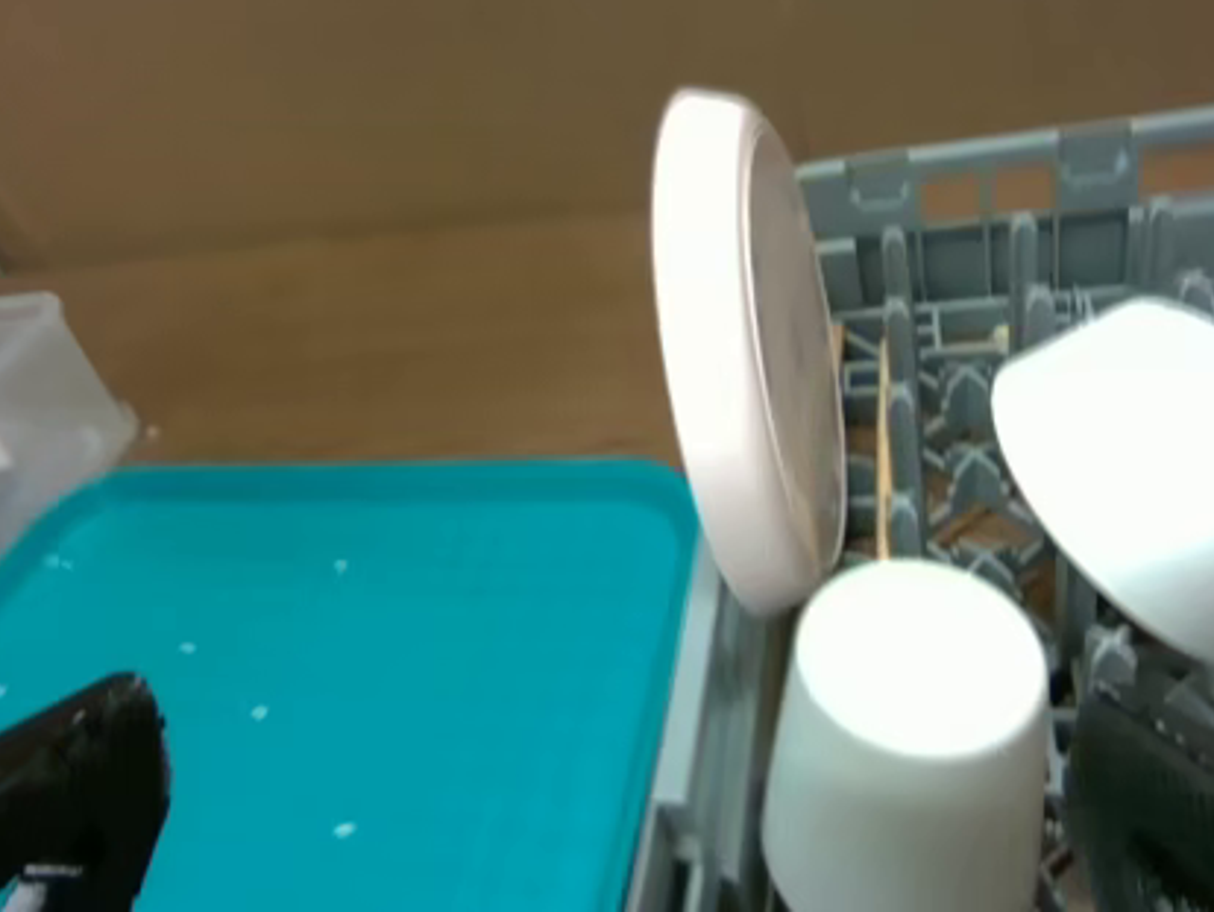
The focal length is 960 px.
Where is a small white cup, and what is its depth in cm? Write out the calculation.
Location: (904, 793)
Edges: (778, 732), (1045, 743)
Size in the image = √((1045 - 778)² + (743 - 732)²) = 267 px
Physical size ≈ 5.9 cm
Depth = focal length × physical size / size in the image = 960 × 5.9 / 267 = 21.2 cm
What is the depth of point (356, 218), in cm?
79.5
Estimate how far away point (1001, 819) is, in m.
0.211
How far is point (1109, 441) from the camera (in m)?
0.273
